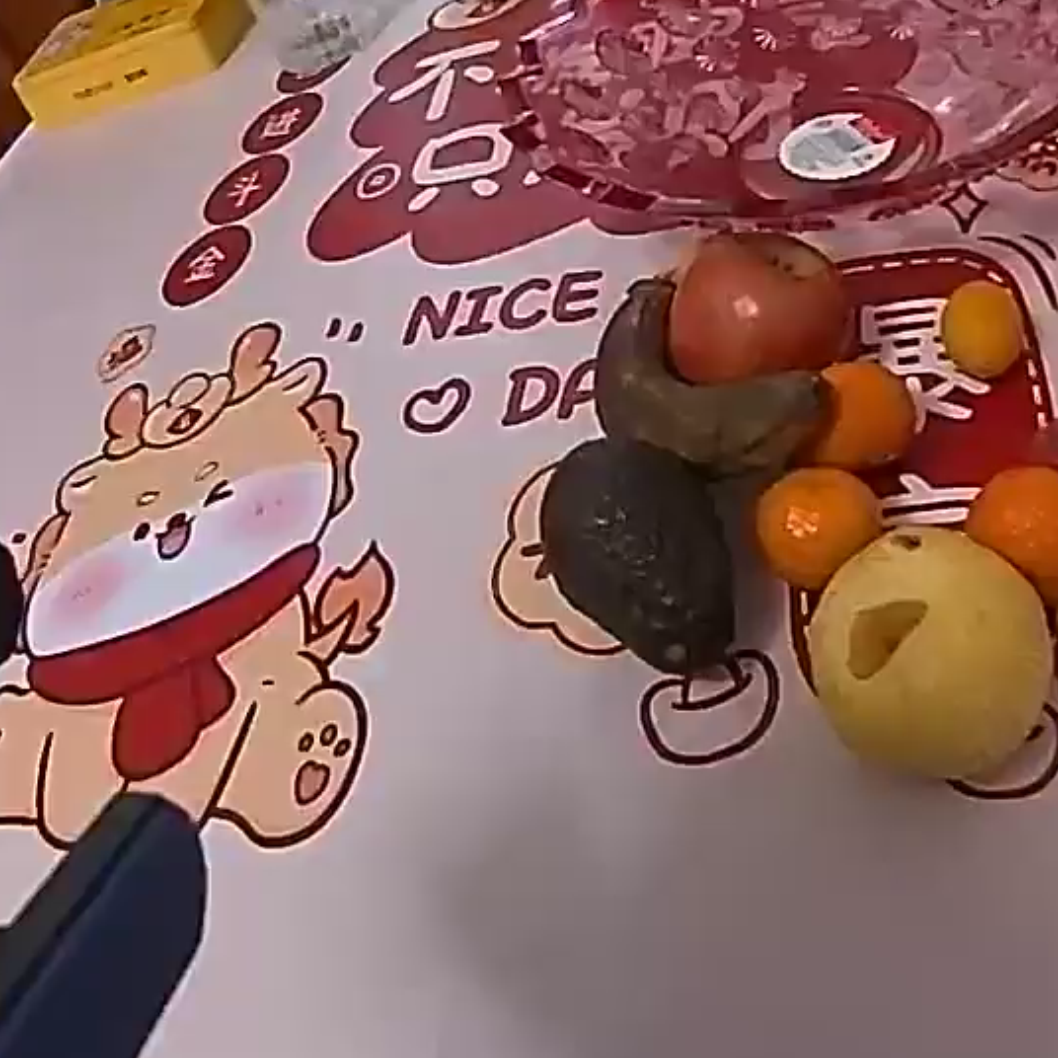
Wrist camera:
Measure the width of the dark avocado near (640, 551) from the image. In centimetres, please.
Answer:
about 5.7cm
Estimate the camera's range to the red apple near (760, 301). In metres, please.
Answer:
about 0.418m
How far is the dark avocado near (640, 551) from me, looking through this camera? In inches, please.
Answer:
about 14.6in
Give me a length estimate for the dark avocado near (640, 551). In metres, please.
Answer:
about 0.080m
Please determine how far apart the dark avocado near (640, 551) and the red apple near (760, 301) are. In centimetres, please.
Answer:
about 10.3cm
